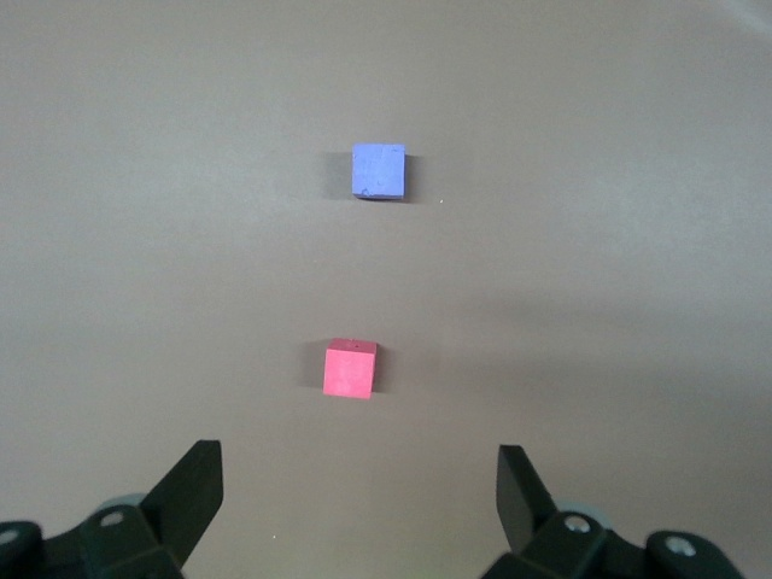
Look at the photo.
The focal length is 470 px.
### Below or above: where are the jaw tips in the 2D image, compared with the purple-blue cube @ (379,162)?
In the 2D image, the jaw tips are below the purple-blue cube @ (379,162).

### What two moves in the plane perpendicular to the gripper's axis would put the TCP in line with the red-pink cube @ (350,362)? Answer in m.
The alignment correction needed for the red-pink cube @ (350,362) in the tool frame is 0.039 metres left and 0.058 metres down.

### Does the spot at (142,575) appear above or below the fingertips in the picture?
The spot at (142,575) appears below the fingertips in the picture.

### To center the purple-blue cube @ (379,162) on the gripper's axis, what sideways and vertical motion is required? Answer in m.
The gripper should go 0.003 metres left and 0.183 metres up.

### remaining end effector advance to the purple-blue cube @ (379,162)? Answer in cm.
About 40.1 centimetres along the axis.

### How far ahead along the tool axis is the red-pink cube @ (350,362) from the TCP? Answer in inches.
About 16.2 inches, forward only.

